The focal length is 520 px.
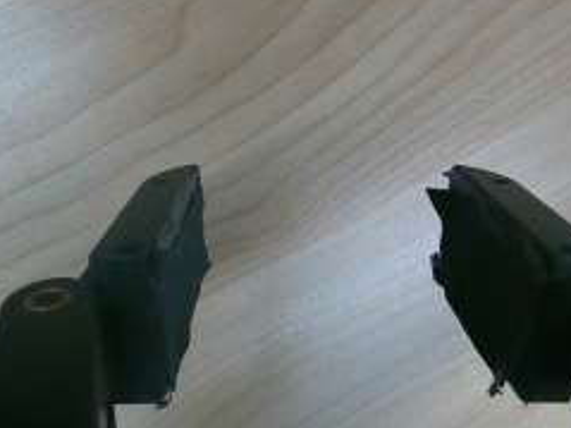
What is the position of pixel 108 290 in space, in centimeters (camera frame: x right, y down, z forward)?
(-2.7, 1.2, 7.8)

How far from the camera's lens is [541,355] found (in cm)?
8.1

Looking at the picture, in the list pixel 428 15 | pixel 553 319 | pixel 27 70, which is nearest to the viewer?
pixel 553 319

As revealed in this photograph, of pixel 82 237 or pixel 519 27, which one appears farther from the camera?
pixel 519 27

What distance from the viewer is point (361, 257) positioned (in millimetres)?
171

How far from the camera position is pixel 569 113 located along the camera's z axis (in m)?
0.185

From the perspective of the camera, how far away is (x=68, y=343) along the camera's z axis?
66 mm

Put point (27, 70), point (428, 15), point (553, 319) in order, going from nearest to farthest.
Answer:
point (553, 319)
point (27, 70)
point (428, 15)

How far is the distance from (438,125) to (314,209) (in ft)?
0.171

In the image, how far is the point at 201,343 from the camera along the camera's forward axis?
0.528ft

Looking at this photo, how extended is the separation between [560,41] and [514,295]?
0.139m

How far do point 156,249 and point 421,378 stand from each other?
0.406 feet

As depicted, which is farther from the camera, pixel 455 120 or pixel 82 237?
pixel 455 120

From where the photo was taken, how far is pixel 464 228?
105 mm

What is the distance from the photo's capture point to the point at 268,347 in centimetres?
16.5

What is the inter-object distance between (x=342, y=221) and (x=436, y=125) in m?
0.046

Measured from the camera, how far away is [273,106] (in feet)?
0.546

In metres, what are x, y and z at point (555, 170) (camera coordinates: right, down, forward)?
(0.096, -0.015, 0.184)

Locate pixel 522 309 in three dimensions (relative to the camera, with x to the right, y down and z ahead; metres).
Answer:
(0.038, 0.015, 0.083)

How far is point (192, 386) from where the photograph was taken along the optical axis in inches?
6.31

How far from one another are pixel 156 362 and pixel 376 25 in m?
0.135

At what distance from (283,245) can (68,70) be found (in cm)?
8.4

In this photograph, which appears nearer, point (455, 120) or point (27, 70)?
point (27, 70)
